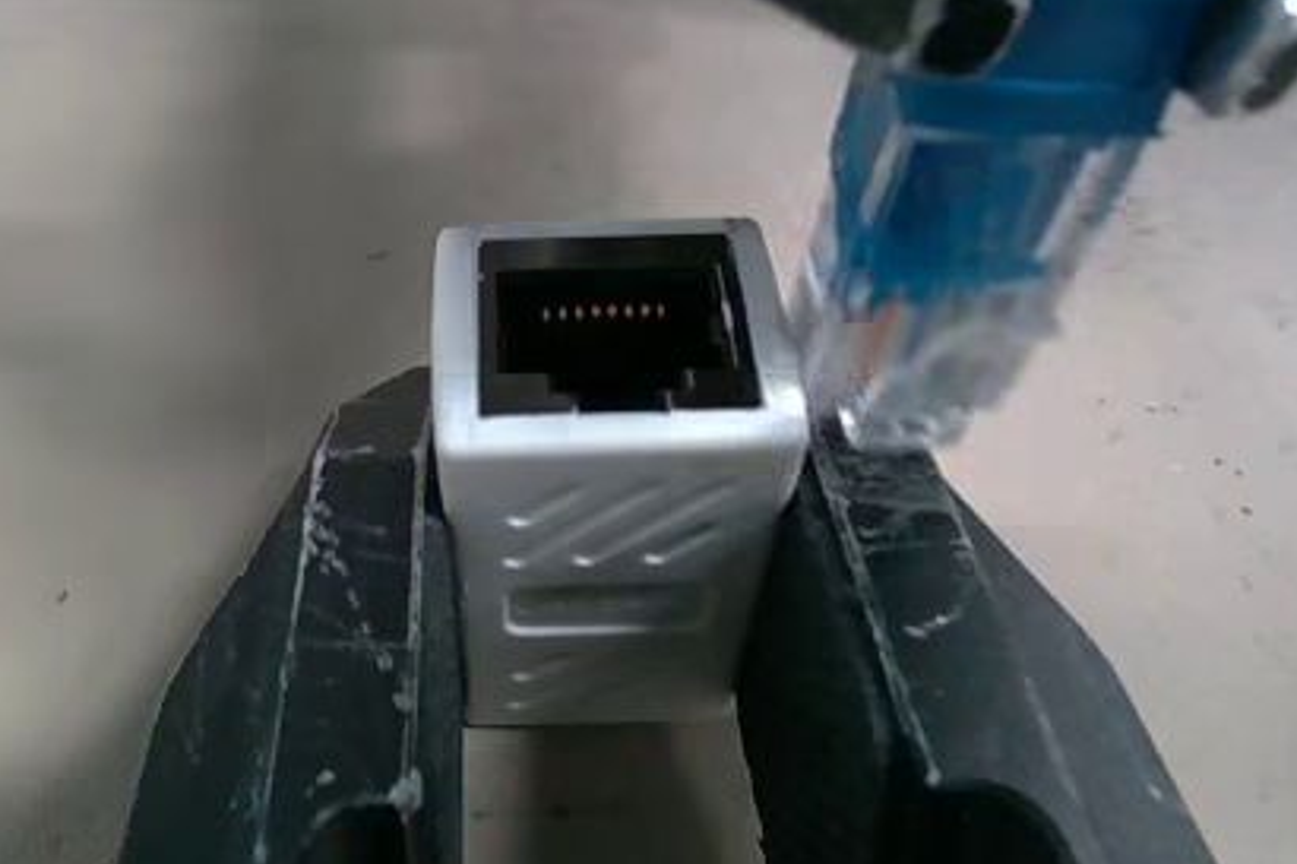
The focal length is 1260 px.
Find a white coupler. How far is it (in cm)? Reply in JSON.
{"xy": [602, 466], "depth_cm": 7.3}
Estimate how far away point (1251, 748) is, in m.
0.092
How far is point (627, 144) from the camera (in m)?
0.138
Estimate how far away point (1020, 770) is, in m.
0.059
